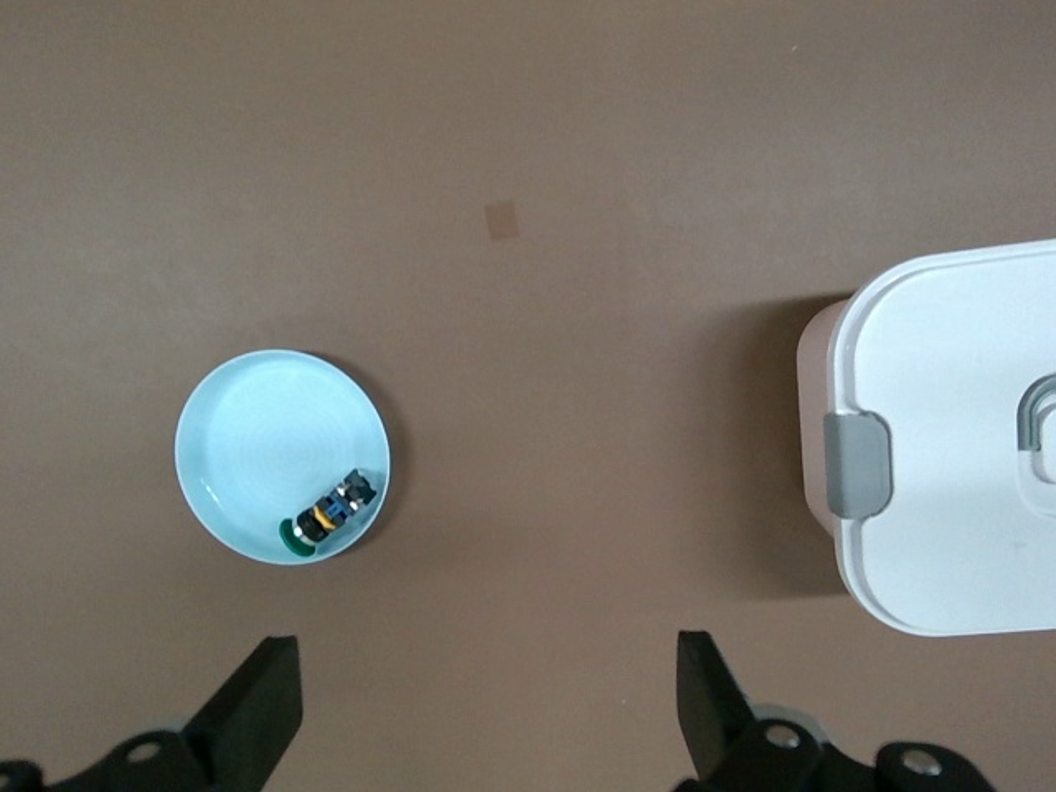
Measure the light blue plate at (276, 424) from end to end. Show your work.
Actual size ≈ 18.3 cm
Edge pixels: (282, 350), (282, 563)
Size in pixels = 563 - 350 = 213 px
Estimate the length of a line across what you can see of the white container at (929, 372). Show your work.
Actual size ≈ 22.9 cm
Edge pixels: (927, 258), (927, 634)
Size in pixels = 634 - 258 = 376 px
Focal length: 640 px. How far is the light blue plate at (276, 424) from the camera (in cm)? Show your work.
Depth = focal length * actual size / size in pixels = 640 * 18.3 / 213 = 55.0 cm
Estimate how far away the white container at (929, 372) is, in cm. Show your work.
Depth = focal length * actual size / size in pixels = 640 * 22.9 / 376 = 39.0 cm
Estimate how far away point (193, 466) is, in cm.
55.2
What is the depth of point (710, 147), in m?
0.509
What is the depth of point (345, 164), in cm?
52.2
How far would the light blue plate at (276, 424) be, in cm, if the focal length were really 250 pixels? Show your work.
Depth = focal length * actual size / size in pixels = 250 * 18.3 / 213 = 21.5 cm
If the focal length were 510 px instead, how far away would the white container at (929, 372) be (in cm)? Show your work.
Depth = focal length * actual size / size in pixels = 510 * 22.9 / 376 = 31.1 cm
